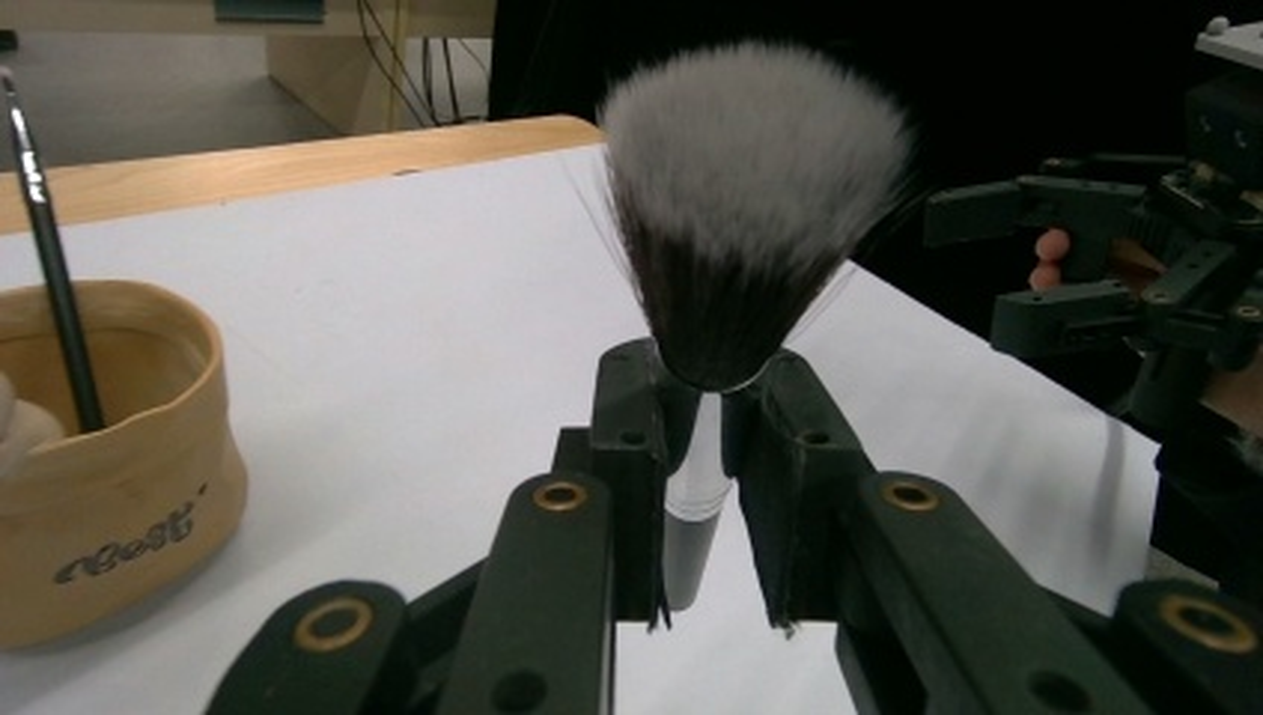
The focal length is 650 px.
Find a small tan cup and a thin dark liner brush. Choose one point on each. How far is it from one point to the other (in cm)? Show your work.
Small tan cup: at (120, 496), depth ≈ 17.1 cm
Thin dark liner brush: at (37, 198), depth ≈ 18.1 cm
Difference across the image ≈ 8.8 cm
Depth difference = 18.1 − 17.1 = 1.0 cm
Total distance = √(difference across the image² + depth difference²) = √(8.8² + 1.0²) = 8.9 cm
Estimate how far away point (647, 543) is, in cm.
7.9
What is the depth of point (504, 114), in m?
1.52
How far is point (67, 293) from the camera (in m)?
0.19
